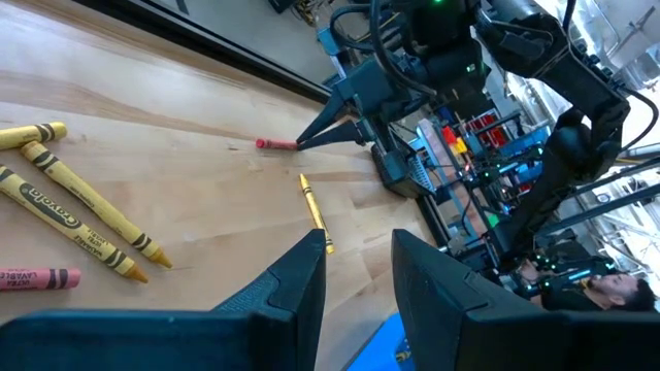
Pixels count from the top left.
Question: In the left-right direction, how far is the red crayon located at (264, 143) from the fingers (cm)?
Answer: 8.1 cm left

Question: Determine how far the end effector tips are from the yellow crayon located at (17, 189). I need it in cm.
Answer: 16.0 cm

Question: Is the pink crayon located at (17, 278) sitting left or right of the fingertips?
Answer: Left

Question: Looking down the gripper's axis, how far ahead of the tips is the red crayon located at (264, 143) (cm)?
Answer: 24.4 cm

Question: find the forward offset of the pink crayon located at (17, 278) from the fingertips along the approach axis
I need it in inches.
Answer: 0.7 in

